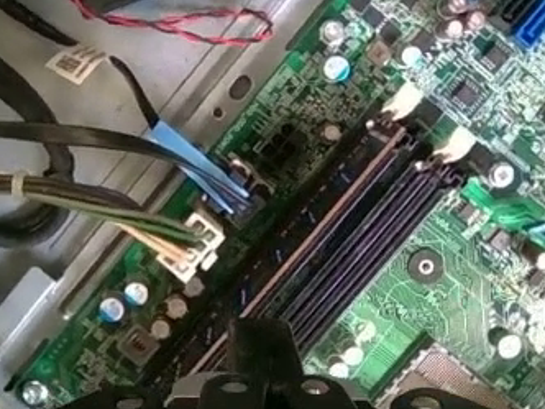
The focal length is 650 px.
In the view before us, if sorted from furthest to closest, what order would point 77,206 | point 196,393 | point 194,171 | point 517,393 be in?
point 517,393 > point 194,171 > point 77,206 > point 196,393

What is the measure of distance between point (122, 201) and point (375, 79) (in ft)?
0.311

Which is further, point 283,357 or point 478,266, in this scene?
point 478,266

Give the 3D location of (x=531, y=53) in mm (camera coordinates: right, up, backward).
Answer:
(83, 49, -214)

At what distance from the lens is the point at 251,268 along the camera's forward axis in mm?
212

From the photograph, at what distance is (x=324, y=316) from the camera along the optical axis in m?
0.219

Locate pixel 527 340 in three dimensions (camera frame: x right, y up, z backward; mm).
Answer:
(86, -45, -233)

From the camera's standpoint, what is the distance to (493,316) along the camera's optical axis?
0.231 m

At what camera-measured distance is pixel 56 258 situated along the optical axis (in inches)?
8.95

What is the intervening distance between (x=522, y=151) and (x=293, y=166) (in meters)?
0.076

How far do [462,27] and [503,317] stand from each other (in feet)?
0.325

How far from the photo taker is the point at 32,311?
0.224 m

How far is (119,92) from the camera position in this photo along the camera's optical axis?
219 mm

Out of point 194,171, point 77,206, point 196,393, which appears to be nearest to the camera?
point 196,393

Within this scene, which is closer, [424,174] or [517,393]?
[424,174]

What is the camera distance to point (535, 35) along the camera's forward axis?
20.5 centimetres

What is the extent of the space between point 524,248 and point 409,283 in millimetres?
39

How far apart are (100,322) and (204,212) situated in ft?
0.183

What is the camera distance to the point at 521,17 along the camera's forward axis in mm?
206

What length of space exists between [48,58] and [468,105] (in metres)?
0.142

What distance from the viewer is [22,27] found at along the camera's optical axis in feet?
0.695

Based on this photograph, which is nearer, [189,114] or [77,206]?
[77,206]

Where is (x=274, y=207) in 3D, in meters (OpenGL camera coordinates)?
(0.000, -0.001, -0.217)
